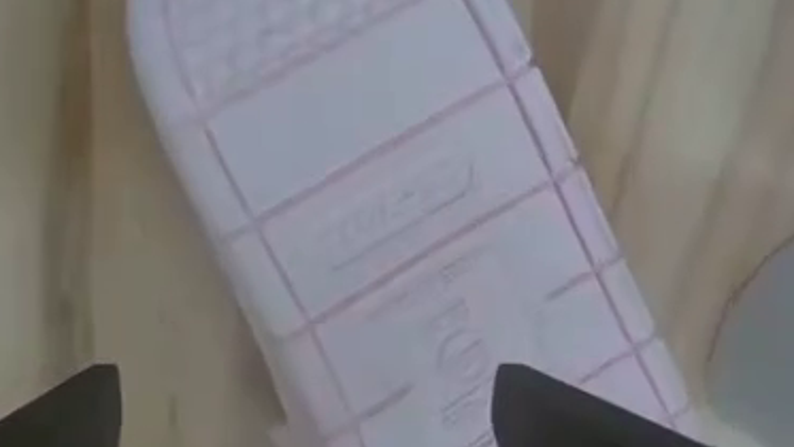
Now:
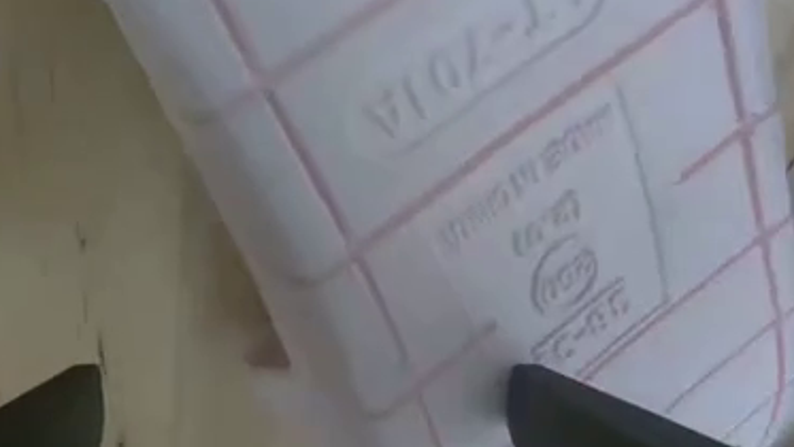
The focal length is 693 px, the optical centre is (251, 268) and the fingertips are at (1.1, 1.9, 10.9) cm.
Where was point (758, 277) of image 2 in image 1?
[640, 379]
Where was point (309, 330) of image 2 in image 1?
[284, 373]
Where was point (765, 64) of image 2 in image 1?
[604, 228]
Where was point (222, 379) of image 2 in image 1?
[249, 439]
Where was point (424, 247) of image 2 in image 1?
[357, 327]
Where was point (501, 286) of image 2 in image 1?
[414, 360]
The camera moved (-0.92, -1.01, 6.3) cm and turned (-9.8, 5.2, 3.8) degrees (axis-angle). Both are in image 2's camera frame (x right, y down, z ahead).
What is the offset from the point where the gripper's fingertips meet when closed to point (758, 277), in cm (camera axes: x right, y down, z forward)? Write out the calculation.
In image 1: (640, 379)
Lens distortion: small
With the camera's turn undone = (640, 379) rotated by (9.8, -5.2, -3.8) degrees = (560, 235)
Shift in x = 560 − 758 = -198 px
Pixels from centre = 560 − 251 = 309 px
Depth = (focal length × move right − pixels from centre × move ahead) ÷ shift = (693 × (-0.92) − 309 × 6.3) ÷ (-198) = (-637.56 − 1946.7) ÷ (-198) = -2584.26 ÷ (-198) = 13.1 cm
Right of the camera = (x − centre x) × depth ÷ focal length = (758 − 251) × 13.1 ÷ 693 = 9.6 cm
Down from the camera = (y − centre y) × depth ÷ focal length = (277 − 268) × 13.1 ÷ 693 = 0.2 cm
From the fingertips = (right, down, depth) − fingertips = (9.6, 0.2, 13.1) − (1.1, 1.9, 10.9) = (8.5, -1.7, 2.2) cm
If I closed now, would that point be between the fingertips? no
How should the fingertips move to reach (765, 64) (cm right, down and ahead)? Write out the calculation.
In image 1: (604, 228)
Lens distortion: small
With the camera's turn undone = (604, 228) rotated by (9.8, -5.2, -3.8) degrees = (529, 90)
Shift in x = 529 − 765 = -236 px
Pixels from centre = 529 − 251 = 278 px
Depth = (focal length × move right − pixels from centre × move ahead) ÷ shift = (693 × (-0.92) − 278 × 6.3) ÷ (-236) = (-637.56 − 1751.4) ÷ (-236) = -2388.96 ÷ (-236) = 10.1 cm
Right of the camera = (x − centre x) × depth ÷ focal length = (765 − 251) × 10.1 ÷ 693 = 7.5 cm
Down from the camera = (y − centre y) × depth ÷ focal length = (64 − 268) × 10.1 ÷ 693 = -3.0 cm
From the fingertips = (right, down, depth) − fingertips = (7.5, -3.0, 10.1) − (1.1, 1.9, 10.9) = (6.4, -4.9, -0.8) cm
If I closed now, would that point be between the fingertips? no
